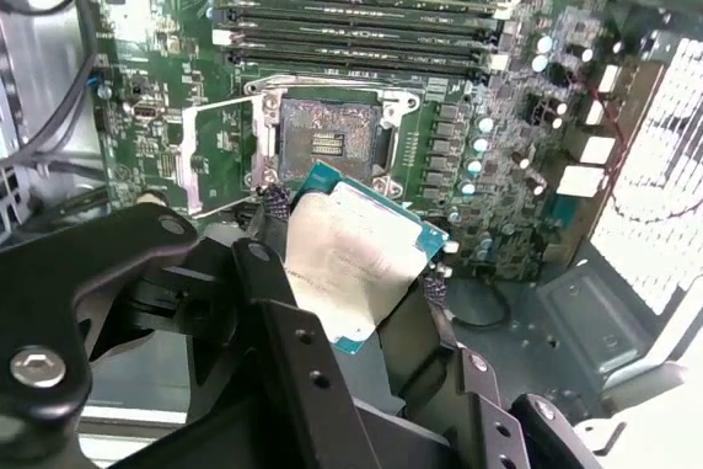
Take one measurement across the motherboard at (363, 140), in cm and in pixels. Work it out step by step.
Real size ≈ 30.3 cm
Edge pixels: (101, 140), (615, 140)
Size in the image = 615 − 101 = 514 px
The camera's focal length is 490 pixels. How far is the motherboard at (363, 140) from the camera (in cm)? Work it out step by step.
Depth = focal length × real size / size in the image = 490 × 30.3 / 514 = 28.9 cm
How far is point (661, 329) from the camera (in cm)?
22.2
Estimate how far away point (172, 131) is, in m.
0.300
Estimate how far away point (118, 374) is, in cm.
24.7
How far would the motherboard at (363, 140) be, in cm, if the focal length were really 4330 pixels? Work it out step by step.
Depth = focal length × real size / size in the image = 4330 × 30.3 / 514 = 255.3 cm
